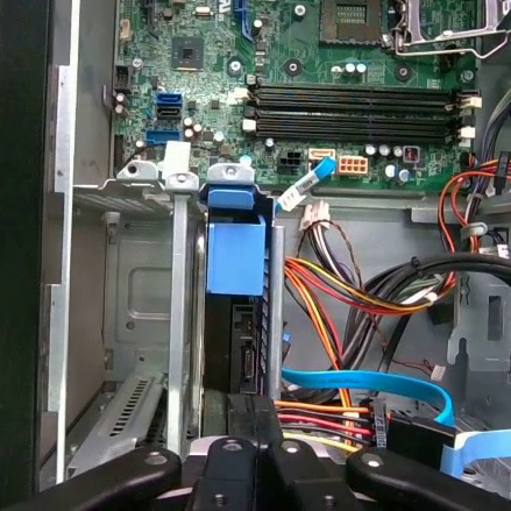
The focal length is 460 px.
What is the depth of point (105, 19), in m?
0.293
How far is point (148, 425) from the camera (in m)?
0.228
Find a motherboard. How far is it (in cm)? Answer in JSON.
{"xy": [256, 57], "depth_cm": 31.3}
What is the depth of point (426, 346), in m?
0.326
